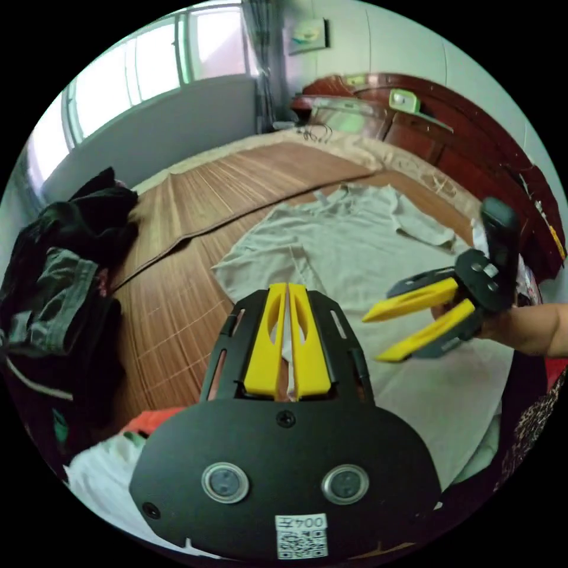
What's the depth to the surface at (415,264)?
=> Around 31.6cm
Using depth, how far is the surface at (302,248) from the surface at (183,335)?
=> Around 28.2cm
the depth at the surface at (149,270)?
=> Around 33.0cm
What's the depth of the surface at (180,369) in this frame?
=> Around 22.7cm
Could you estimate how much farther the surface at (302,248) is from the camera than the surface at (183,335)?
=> Around 8.2cm
